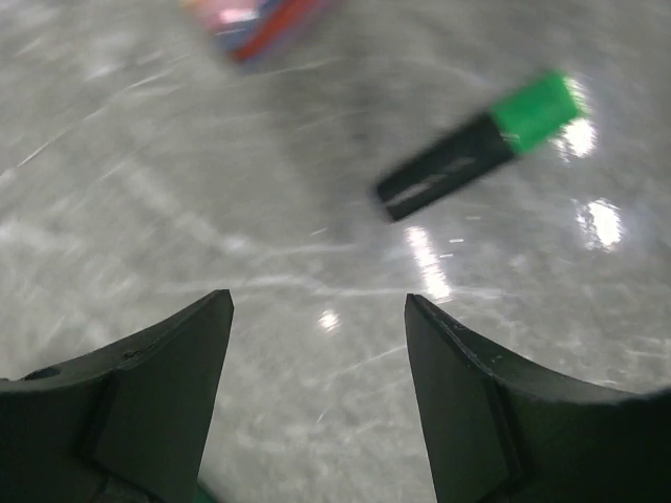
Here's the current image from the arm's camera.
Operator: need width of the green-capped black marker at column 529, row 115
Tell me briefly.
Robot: 2.6 centimetres or so.
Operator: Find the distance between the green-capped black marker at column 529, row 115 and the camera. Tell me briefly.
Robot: Somewhere near 18.4 centimetres.
